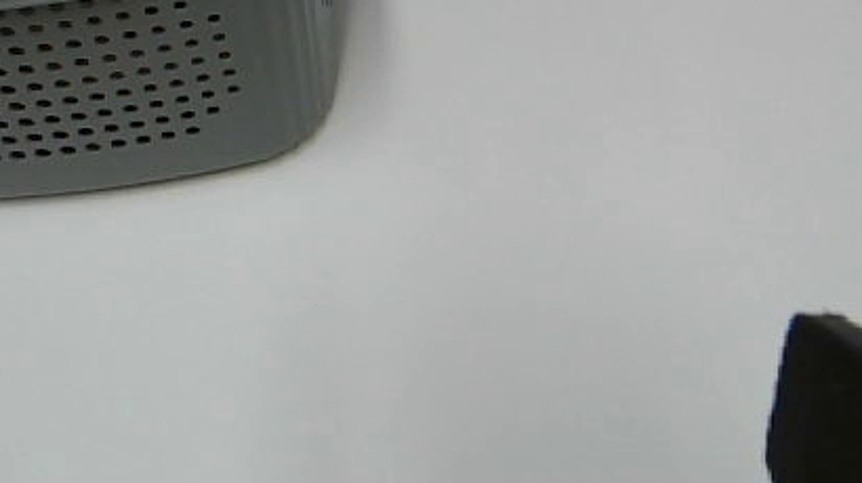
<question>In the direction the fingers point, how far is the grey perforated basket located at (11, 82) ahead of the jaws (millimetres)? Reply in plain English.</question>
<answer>Only counting the approach direction, the grey perforated basket located at (11, 82) is forward of the fingertip plane by 269 mm.</answer>
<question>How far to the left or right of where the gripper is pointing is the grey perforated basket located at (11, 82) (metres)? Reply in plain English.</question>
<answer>The TCP must translate sideways to align with the grey perforated basket located at (11, 82), by 0.128 m to the left.</answer>
